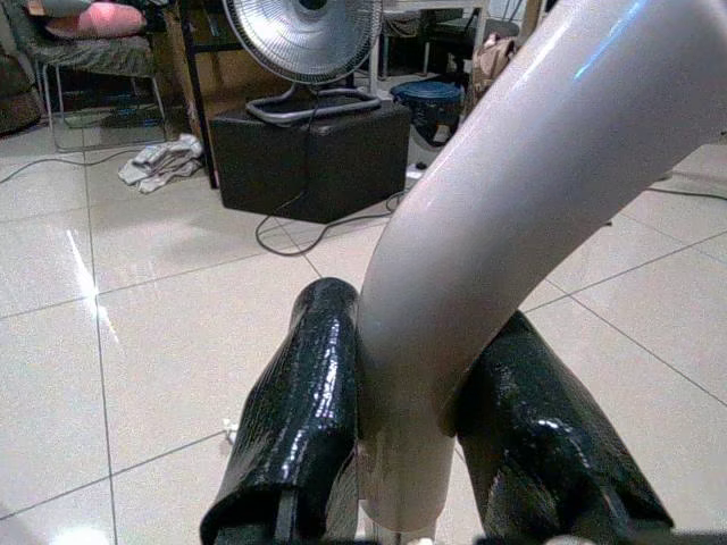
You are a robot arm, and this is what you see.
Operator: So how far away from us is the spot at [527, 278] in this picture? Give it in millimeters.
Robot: 65mm.
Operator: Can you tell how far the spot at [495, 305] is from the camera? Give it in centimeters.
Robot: 6.4cm.
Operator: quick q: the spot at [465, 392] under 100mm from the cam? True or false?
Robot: True.
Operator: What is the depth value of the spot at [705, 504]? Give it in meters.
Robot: 0.701m.
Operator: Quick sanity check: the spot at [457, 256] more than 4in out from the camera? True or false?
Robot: False.
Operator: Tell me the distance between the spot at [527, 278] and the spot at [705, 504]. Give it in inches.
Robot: 34.8in.
